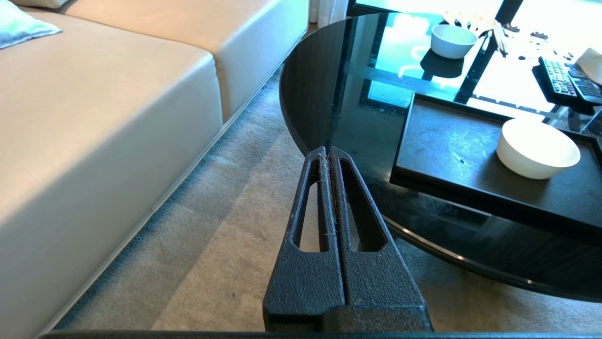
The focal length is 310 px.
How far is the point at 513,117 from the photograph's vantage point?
614mm

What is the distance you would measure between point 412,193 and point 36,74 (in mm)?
822

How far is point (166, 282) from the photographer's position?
0.813 m

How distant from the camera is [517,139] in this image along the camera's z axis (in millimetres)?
549

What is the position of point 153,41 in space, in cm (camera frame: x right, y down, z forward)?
(-40.1, -36.8, 84.3)

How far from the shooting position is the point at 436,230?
44.7 cm

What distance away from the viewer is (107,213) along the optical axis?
2.094ft

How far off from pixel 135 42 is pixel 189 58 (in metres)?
0.167

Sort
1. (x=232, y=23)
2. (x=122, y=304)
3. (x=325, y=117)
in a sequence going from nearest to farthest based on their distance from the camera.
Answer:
(x=325, y=117) < (x=122, y=304) < (x=232, y=23)

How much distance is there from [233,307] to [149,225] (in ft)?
1.205

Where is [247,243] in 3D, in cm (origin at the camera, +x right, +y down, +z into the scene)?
(-15.3, 20.0, 90.7)

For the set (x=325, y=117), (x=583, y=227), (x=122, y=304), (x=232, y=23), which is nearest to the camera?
(x=583, y=227)

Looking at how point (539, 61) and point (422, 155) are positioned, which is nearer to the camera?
point (422, 155)

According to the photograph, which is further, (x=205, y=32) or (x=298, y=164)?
(x=298, y=164)

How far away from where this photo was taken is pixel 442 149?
0.553 metres

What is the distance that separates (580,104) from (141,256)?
3.814ft

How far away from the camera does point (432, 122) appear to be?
606 millimetres

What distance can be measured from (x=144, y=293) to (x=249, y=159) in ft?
1.781

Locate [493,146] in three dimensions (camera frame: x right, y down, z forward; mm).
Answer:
(361, -55, 570)

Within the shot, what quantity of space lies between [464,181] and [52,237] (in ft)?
2.307

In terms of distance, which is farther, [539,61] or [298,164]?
[298,164]

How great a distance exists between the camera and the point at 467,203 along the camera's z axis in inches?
19.03

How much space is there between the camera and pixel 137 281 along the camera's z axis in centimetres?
81.1
